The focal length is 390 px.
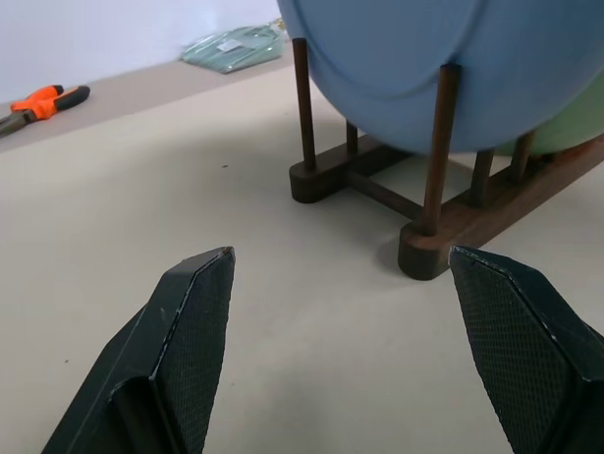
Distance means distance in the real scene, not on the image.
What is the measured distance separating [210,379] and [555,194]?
23.7 centimetres

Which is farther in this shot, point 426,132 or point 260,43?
point 260,43

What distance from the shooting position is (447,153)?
0.160 metres

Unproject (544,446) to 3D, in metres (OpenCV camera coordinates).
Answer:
(0.041, 0.037, 0.064)

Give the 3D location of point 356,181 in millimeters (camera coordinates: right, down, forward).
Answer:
(34, -29, 245)

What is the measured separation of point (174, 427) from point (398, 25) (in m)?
0.156

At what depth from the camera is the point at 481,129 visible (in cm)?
15.8

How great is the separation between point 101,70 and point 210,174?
1.242 feet

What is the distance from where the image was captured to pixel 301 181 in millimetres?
240

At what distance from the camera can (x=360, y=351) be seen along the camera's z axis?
15.0cm

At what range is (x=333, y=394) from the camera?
0.134 metres

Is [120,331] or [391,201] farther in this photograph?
[391,201]

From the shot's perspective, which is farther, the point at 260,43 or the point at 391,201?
the point at 260,43

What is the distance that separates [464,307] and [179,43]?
0.627 metres

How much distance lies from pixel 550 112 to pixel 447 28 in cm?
5.1

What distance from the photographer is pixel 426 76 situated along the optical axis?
0.155 m

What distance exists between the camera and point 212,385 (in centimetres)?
8.3

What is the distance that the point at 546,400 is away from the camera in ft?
0.208

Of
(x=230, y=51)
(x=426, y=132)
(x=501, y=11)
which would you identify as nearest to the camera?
(x=501, y=11)

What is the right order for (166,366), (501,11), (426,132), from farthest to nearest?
(426,132) > (501,11) > (166,366)

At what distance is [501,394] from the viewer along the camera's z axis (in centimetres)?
7.8

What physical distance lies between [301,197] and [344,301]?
0.090 meters

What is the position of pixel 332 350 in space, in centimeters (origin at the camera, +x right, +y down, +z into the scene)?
(1.2, 4.8, 15.2)
